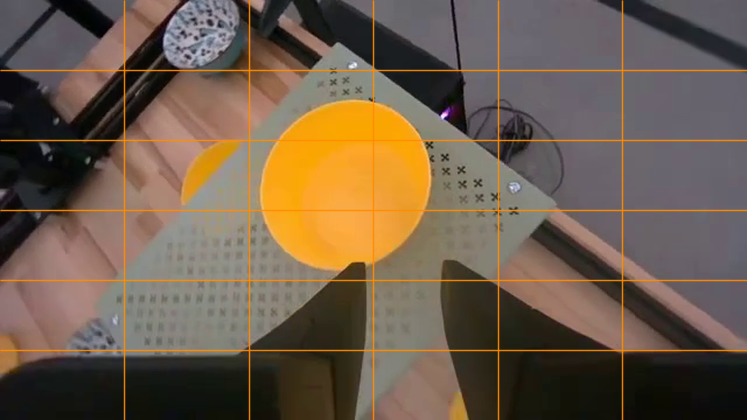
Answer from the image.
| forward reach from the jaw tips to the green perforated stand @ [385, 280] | 14.7 cm. |
